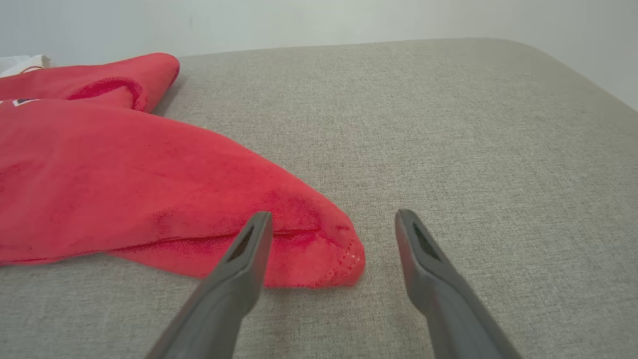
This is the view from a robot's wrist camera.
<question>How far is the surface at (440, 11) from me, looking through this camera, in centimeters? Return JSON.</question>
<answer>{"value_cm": 55.2}</answer>
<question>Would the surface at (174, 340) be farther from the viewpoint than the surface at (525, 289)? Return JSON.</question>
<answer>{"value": false}</answer>
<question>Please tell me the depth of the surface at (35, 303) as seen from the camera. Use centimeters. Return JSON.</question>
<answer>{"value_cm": 14.5}</answer>
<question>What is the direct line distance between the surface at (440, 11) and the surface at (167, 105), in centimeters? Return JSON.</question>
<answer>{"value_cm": 49.9}</answer>
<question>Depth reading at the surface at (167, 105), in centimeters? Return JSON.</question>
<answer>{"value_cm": 27.1}</answer>
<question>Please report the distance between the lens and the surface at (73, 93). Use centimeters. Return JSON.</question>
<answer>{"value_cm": 24.0}</answer>
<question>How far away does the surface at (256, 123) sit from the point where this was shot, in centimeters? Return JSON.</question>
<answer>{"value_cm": 23.7}</answer>
